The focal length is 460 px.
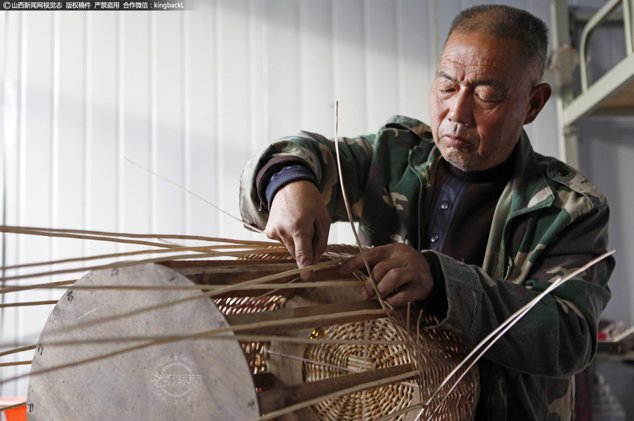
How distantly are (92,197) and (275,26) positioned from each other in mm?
1222

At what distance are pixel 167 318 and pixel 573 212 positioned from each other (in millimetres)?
695

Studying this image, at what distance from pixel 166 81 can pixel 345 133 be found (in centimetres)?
91

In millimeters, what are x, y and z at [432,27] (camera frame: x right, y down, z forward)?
(577, -917, 2307)

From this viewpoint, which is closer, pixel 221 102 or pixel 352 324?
pixel 352 324

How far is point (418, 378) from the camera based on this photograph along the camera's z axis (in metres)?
0.54

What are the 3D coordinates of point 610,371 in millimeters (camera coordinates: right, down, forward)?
(1372, 752, 2158)

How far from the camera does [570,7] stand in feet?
7.51

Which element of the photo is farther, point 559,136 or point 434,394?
point 559,136

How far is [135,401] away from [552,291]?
1.98 ft

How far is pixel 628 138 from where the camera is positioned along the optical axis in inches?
88.5

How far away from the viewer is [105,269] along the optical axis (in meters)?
0.51

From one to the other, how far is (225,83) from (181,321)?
1.97 meters

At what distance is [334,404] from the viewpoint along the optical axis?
759 mm

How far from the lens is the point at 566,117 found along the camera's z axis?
2.19 metres

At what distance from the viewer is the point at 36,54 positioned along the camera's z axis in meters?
2.29

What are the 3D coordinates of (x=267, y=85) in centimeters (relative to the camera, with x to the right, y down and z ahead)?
(-24, -62, 226)

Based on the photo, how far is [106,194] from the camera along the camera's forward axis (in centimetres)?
223

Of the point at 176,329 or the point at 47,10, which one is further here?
the point at 47,10

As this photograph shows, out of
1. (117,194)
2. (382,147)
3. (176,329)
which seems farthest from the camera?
(117,194)

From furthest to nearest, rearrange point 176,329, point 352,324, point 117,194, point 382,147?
point 117,194 → point 382,147 → point 352,324 → point 176,329

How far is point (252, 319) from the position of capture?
46 centimetres

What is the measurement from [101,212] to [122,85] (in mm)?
635
